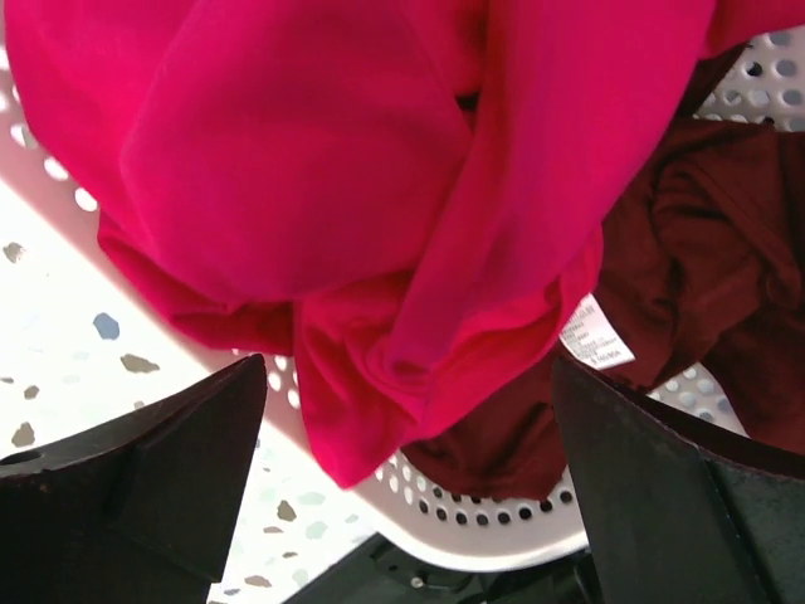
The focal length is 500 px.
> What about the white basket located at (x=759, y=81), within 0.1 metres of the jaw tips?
no
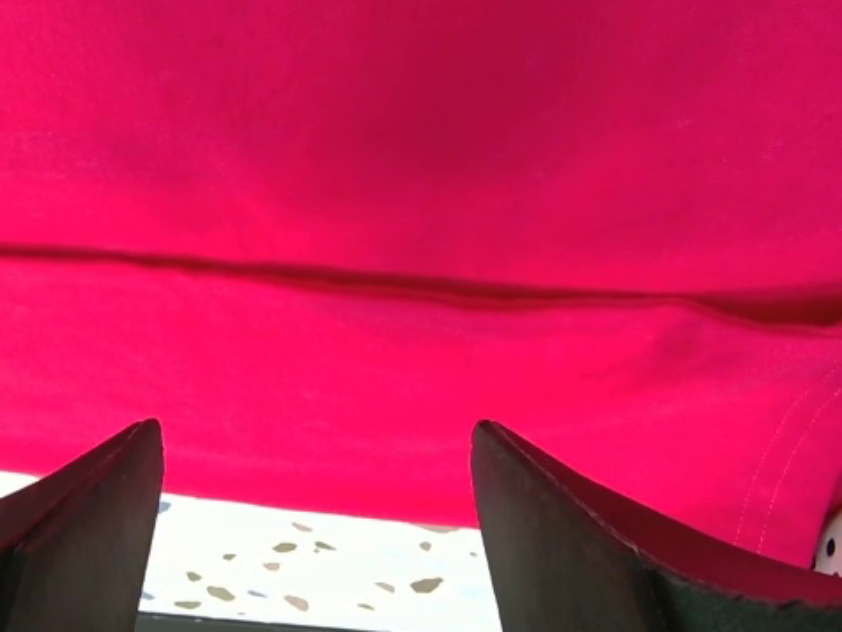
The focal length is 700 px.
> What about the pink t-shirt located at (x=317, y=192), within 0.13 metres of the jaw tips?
yes
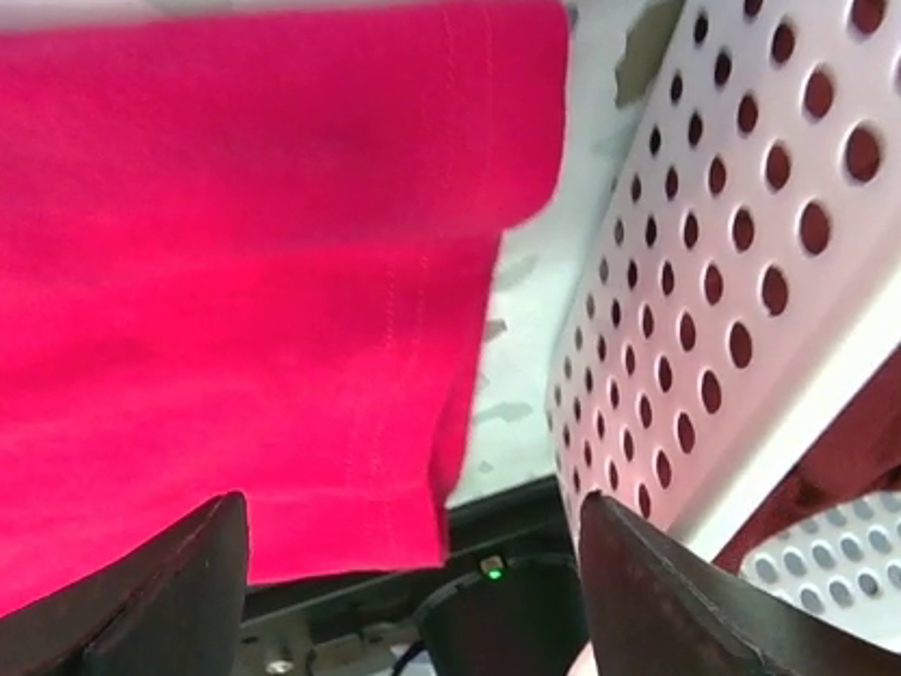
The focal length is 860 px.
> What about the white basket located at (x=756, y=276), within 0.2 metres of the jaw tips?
yes
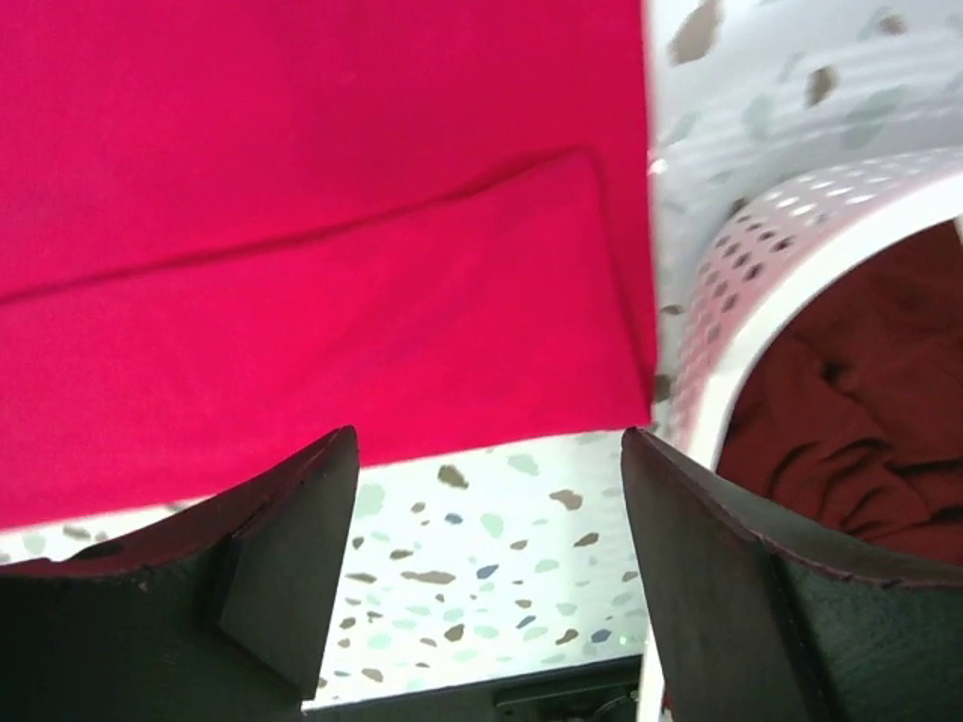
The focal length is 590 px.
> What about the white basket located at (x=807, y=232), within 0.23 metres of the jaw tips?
yes
